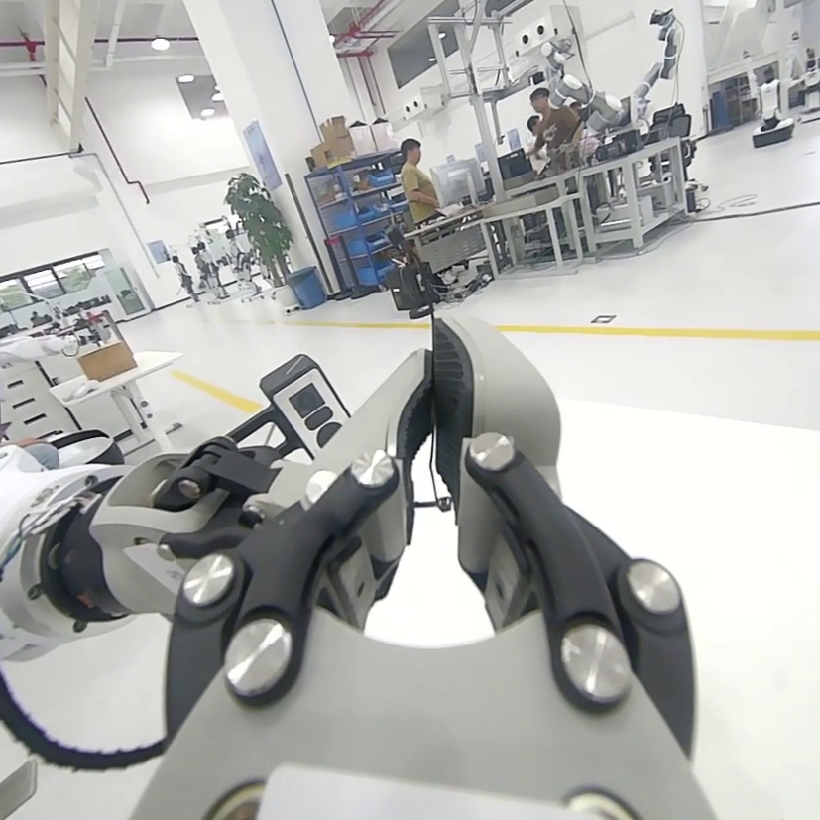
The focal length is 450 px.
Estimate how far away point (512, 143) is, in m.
4.507
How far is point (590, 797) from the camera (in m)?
0.049
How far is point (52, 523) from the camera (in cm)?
19.1
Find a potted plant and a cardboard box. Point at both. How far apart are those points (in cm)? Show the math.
Potted plant: pixel (249, 199), depth ≈ 547.9 cm
Cardboard box: pixel (103, 363), depth ≈ 254.4 cm
Offset across the image ≈ 195.7 cm
Depth offset = 547.9 - 254.4 = 293.5 cm
Straight-line distance = √(offset across the image² + depth offset²) = √(195.7² + 293.5²) = 352.8 cm
